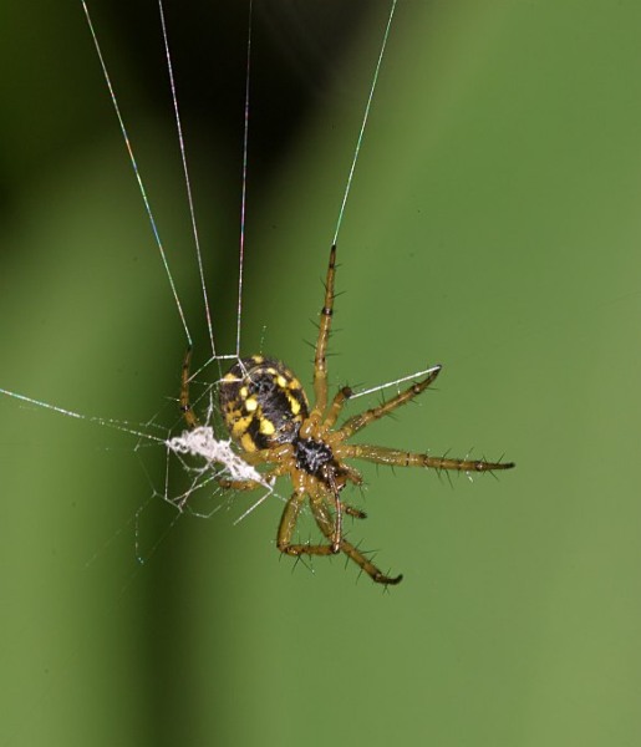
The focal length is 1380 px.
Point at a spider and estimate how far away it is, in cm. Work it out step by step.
Location: (311, 440)
Edge pixels: (189, 350), (401, 577)
Apparent span = sqrt((401 - 189)**2 + (577 - 350)**2) = 311 px
True span ~ 1.1 cm
Distance from the camera = focal length * true span / apparent span = 1380 * 1.1 / 311 = 4.9 cm
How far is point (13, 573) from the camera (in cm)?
4.9
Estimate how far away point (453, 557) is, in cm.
4.5
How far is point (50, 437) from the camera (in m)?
0.051
